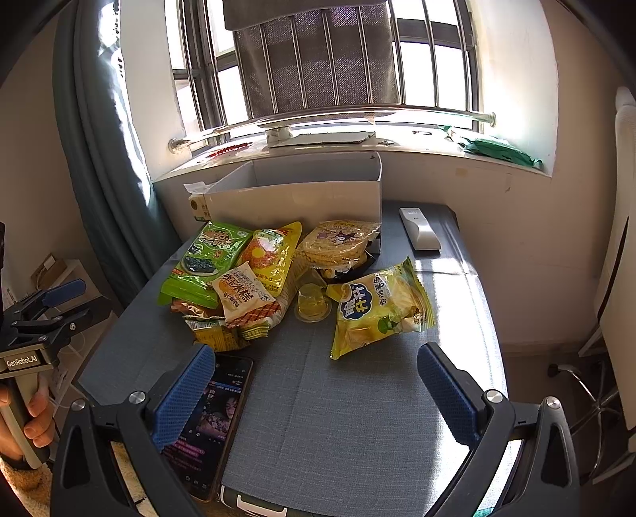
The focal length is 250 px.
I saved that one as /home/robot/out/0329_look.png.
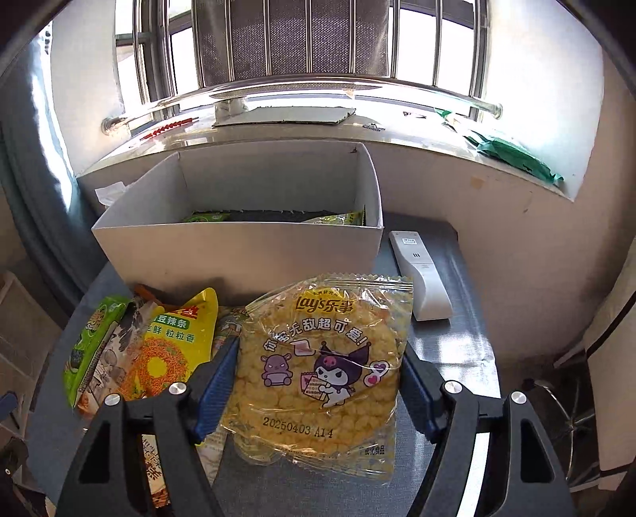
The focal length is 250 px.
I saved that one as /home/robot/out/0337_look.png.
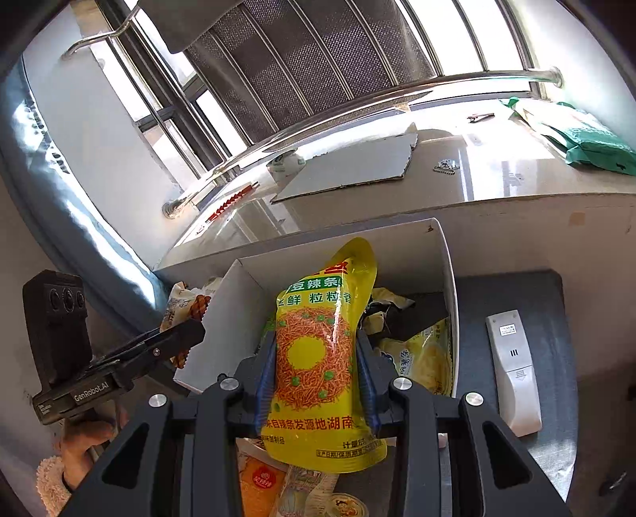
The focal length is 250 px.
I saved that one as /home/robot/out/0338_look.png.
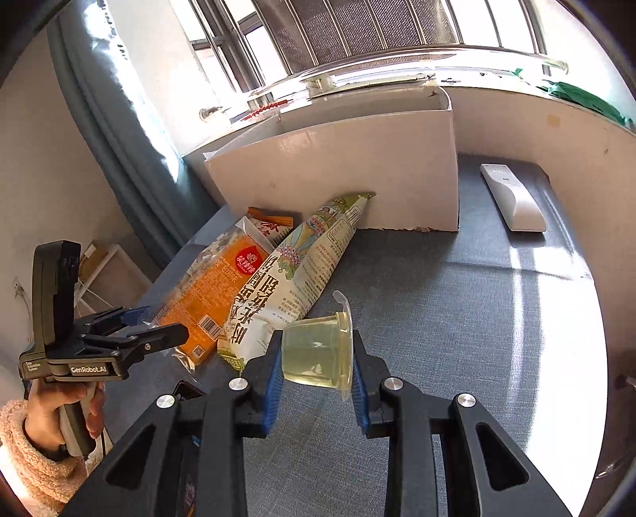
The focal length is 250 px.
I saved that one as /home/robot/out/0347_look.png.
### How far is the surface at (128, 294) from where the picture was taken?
Somewhere near 81.3cm.

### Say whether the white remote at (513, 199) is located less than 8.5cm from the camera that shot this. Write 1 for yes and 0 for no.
0

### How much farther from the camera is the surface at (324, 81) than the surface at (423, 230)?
My estimate is 31.6cm.

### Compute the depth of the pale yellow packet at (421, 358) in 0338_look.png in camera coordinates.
The pale yellow packet at (421, 358) in 0338_look.png sits about 20.1cm away.

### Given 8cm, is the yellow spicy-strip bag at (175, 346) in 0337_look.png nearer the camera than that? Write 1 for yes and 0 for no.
0

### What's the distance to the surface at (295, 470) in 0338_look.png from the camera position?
Depth: 17.9cm.

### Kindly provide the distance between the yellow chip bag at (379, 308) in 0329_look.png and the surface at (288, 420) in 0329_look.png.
Looks like 14.0cm.

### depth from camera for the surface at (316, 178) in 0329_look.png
It's about 51.2cm away.

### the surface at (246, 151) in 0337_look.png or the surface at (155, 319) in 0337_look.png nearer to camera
The surface at (155, 319) in 0337_look.png is closer to the camera.

